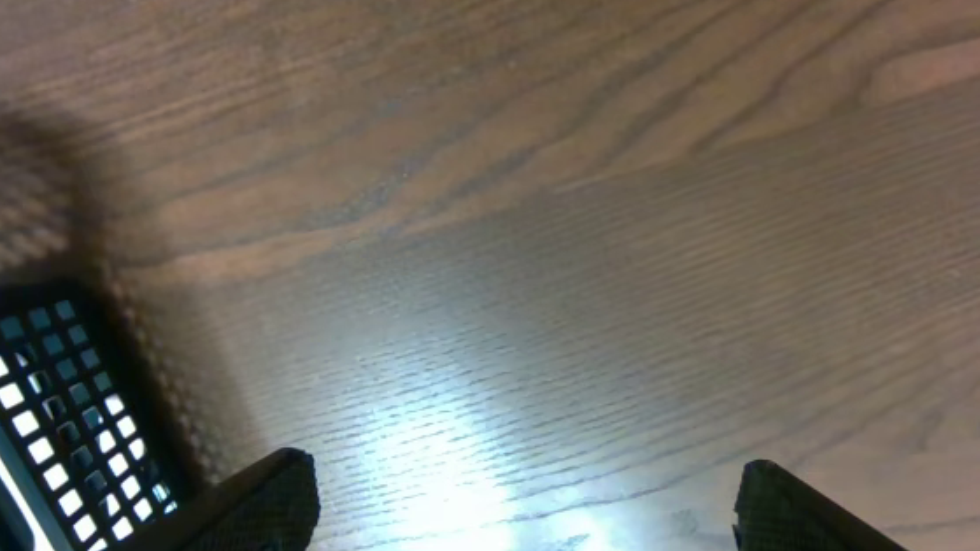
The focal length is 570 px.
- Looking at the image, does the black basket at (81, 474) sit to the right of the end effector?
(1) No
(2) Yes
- 1
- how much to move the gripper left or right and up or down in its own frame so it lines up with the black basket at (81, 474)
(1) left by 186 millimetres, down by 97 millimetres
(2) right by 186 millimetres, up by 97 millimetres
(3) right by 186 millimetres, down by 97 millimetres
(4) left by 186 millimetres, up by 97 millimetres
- 1
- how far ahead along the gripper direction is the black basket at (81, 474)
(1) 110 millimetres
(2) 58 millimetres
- 1
